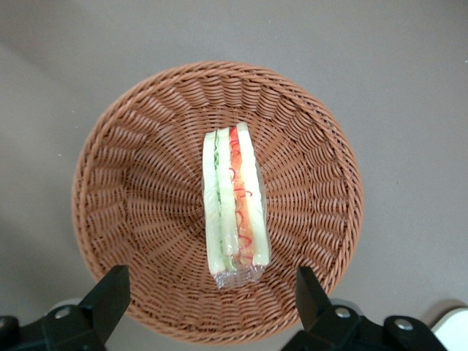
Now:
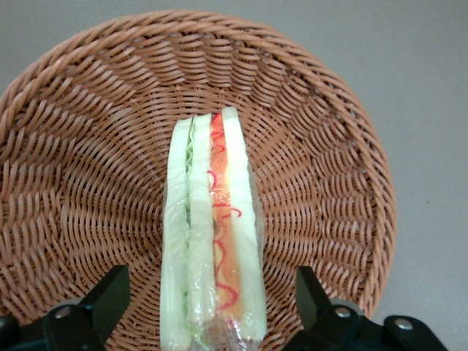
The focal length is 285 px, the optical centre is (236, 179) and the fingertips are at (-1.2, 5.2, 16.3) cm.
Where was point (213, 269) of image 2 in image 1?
[236, 226]
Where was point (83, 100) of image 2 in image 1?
[142, 123]
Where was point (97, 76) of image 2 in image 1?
[151, 107]
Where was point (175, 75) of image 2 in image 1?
[202, 101]
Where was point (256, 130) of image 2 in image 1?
[261, 136]
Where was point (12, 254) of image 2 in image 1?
[101, 230]
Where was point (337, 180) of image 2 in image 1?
[322, 169]
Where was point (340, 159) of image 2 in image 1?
[322, 154]
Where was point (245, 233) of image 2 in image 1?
[255, 205]
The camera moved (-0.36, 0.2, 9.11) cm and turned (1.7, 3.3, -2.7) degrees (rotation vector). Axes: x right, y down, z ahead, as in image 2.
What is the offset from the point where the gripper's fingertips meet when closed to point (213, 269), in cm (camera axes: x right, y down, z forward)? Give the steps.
In image 1: (236, 226)
Lens distortion: small
Corrected for the turn = (236, 226) rotated by (-1.7, -3.3, 2.7) degrees = (217, 234)
Shift in y = 234 - 269 = -35 px
Pixels from centre = 234 - 179 = 55 px
Depth = (focal length * move down - pixels from centre * move ahead) / shift = (285 * 0.2 - 55 * 9.11) / (-35) = (57 - 501.05) / (-35) = -444.05 / (-35) = 12.7 cm
Right of the camera = (x - centre x) * depth / focal length = (213 - 236) * 12.7 / 285 = -1.0 cm
Down from the camera = (y - centre y) * depth / focal length = (269 - 179) * 12.7 / 285 = 4.0 cm
Offset = (right, down, depth) - fingertips = (-1.0, 4.0, 12.7) - (-1.2, 5.2, 16.3) = (0.2, -1.2, -3.6) cm
If I closed now, would that point be between the fingertips? maybe
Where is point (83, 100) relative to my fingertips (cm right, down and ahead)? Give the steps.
In image 1: (142, 123)
Lens distortion: small
Corrected for the turn = (142, 123) rotated by (-1.7, -3.3, 2.7) degrees = (127, 126)
Shift in x = 127 - 83 = 44 px
Pixels from centre = 127 - 236 = -109 px
Depth = (focal length * move right - pixels from centre * move ahead) / shift = (285 * (-0.36) - (-109) * 9.11) / 44 = (-102.6 - (-992.99)) / 44 = 890.39 / 44 = 20.2 cm
Right of the camera = (x - centre x) * depth / focal length = (83 - 236) * 20.2 / 285 = -10.8 cm
Down from the camera = (y - centre y) * depth / focal length = (100 - 179) * 20.2 / 285 = -5.6 cm
Offset = (right, down, depth) - fingertips = (-10.8, -5.6, 20.2) - (-1.2, 5.2, 16.3) = (-9.6, -10.8, 3.9) cm
If I closed now, would that point be between the fingertips? no
